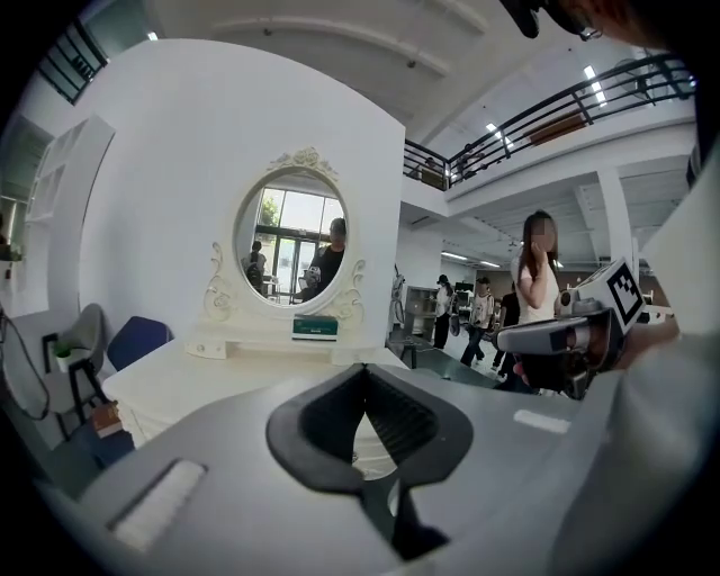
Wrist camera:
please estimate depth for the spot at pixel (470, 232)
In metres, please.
3.45 metres

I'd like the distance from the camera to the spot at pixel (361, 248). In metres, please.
0.71 metres

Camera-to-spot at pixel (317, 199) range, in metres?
0.64 metres

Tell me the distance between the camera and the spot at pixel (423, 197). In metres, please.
2.49 metres

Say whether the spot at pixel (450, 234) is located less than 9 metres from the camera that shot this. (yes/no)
yes

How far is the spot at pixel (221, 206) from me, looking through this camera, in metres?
0.50 metres

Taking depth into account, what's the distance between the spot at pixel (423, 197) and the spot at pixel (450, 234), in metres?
1.98 metres

